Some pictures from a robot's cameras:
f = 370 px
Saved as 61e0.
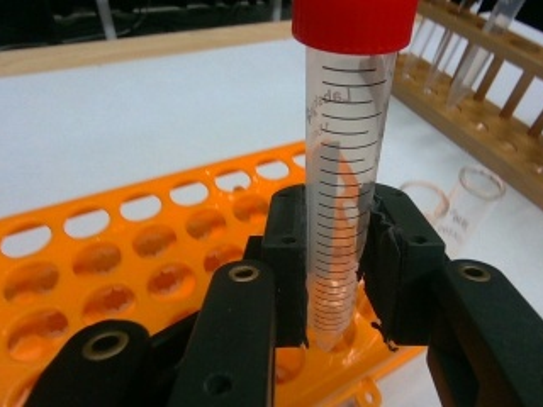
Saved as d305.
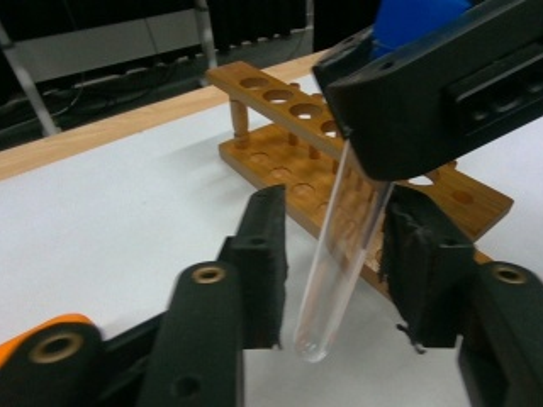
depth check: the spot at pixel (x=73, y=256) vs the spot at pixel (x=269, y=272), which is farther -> spot at pixel (x=73, y=256)
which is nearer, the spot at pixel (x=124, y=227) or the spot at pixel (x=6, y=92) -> spot at pixel (x=124, y=227)
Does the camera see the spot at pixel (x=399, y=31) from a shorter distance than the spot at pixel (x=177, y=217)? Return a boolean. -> true
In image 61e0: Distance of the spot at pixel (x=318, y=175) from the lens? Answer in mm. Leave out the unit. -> 74
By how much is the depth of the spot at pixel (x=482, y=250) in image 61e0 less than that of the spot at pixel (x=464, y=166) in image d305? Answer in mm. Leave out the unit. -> 101
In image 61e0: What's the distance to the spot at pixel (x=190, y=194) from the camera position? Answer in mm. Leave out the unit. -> 195
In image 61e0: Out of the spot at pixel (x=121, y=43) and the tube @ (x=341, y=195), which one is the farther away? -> spot at pixel (x=121, y=43)
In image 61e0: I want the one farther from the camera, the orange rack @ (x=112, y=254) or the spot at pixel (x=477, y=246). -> spot at pixel (x=477, y=246)
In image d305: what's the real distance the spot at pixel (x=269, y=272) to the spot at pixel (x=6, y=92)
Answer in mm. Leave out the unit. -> 2235
